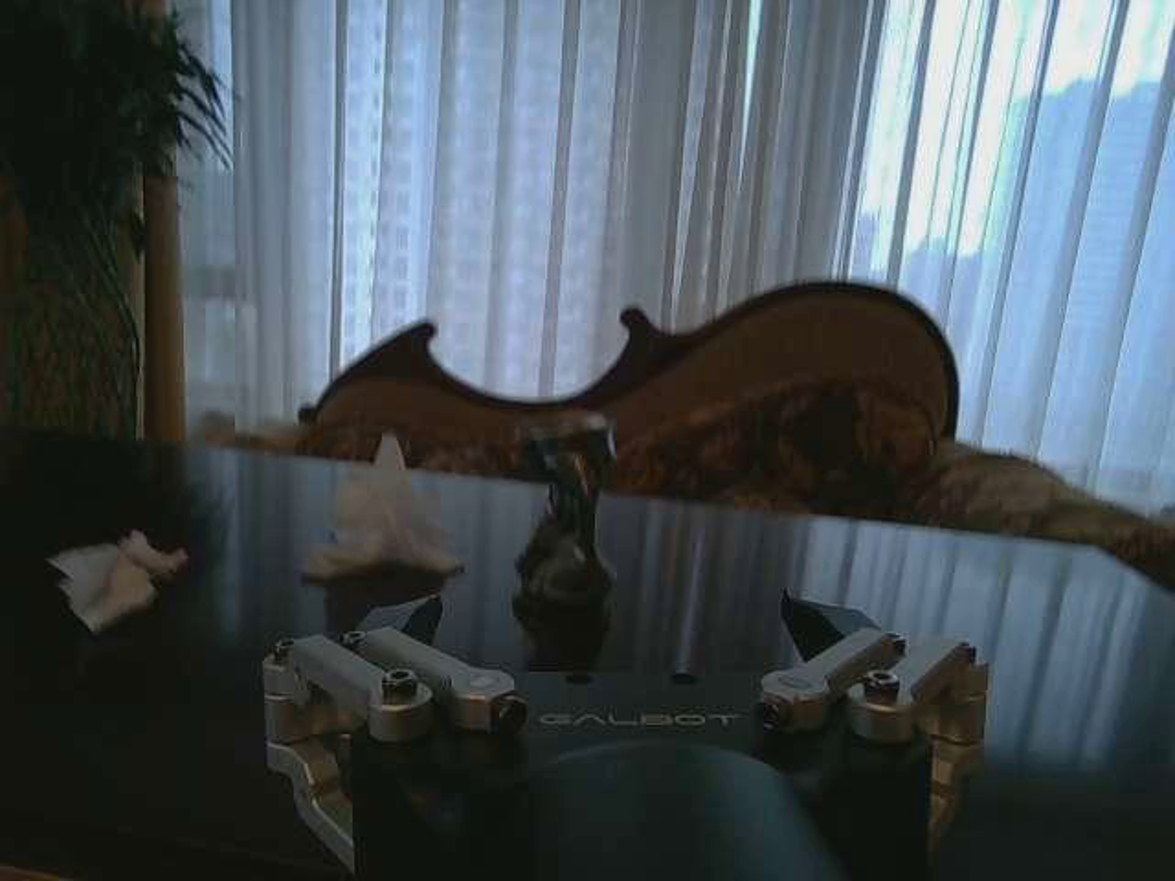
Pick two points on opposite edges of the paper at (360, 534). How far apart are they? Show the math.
Actual size ≈ 7.2 cm
Opposite edges: (307, 562), (421, 503)
Size in pixels = sqrt((421 - 307)^2 + (562 - 503)^2) = 128 px
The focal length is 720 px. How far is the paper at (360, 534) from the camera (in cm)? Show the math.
Depth = focal length * actual size / size in pixels = 720 * 7.2 / 128 = 40.5 cm
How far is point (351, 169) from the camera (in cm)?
242.1
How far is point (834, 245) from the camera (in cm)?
229.6
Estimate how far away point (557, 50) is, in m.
2.275
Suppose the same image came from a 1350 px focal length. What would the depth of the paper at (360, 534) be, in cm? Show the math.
Depth = focal length * actual size / size in pixels = 1350 * 7.2 / 128 = 75.9 cm
